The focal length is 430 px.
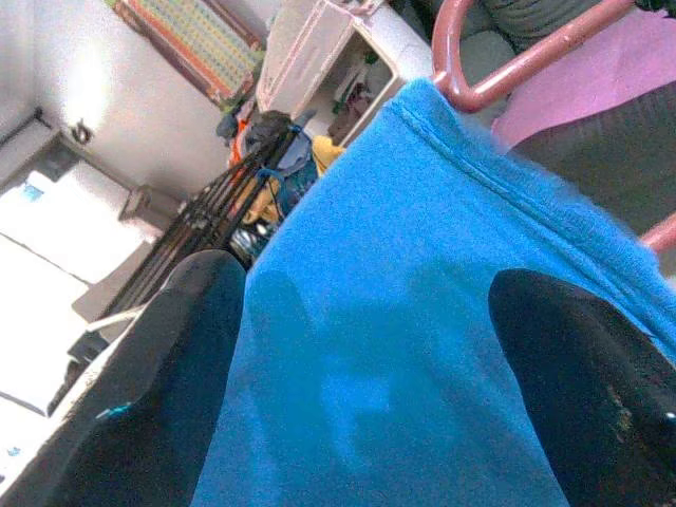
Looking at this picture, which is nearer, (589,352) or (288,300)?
(589,352)

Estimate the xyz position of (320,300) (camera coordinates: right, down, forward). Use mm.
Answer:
(-6, 13, 121)

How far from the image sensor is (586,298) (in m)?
0.08

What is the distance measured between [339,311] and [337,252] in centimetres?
2.2

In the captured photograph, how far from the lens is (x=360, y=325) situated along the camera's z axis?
0.372 ft

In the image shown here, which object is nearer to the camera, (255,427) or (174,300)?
(174,300)

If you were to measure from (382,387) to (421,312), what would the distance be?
2.2 cm

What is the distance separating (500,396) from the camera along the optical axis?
0.10 m

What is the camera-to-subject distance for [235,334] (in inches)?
3.60

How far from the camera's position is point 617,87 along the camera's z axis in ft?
2.67

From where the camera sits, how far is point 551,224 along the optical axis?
129mm

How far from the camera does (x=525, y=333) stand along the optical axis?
8.8 centimetres

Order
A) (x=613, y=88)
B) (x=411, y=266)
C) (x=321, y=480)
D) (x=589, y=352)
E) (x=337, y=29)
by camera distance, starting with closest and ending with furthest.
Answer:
(x=589, y=352) < (x=321, y=480) < (x=411, y=266) < (x=613, y=88) < (x=337, y=29)

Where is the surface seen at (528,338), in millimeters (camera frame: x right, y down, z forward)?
(38, 17, 87)

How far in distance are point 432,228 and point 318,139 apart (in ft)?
2.73

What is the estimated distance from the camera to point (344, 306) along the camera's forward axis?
0.12 meters

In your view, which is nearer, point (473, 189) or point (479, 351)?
point (479, 351)

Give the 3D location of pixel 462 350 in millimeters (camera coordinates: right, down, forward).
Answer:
(30, 24, 106)

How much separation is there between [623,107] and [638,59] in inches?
4.57

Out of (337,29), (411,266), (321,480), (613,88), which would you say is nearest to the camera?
(321,480)

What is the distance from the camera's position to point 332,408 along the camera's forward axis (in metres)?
0.10

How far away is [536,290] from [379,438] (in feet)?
0.16
